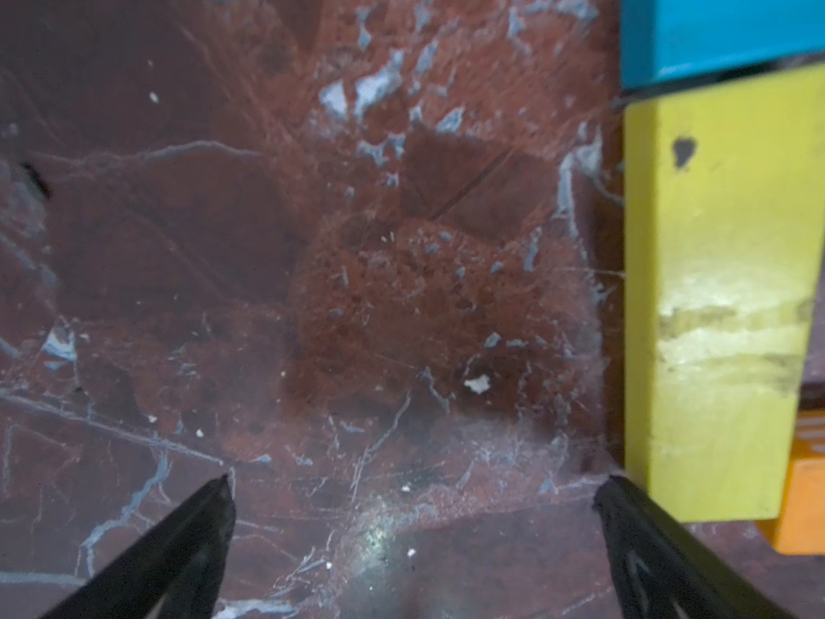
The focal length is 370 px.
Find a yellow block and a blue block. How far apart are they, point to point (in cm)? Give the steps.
Yellow block: at (730, 147), depth ≈ 6.2 cm
Blue block: at (708, 15), depth ≈ 5.6 cm
Difference across the image ≈ 1.9 cm
Depth difference = 6.2 − 5.6 = 0.6 cm
Straight-line distance = √(difference across the image² + depth difference²) = √(1.9² + 0.6²) = 2.0 cm
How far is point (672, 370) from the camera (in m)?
0.075
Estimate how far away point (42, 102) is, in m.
0.087
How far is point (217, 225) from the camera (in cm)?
9.2
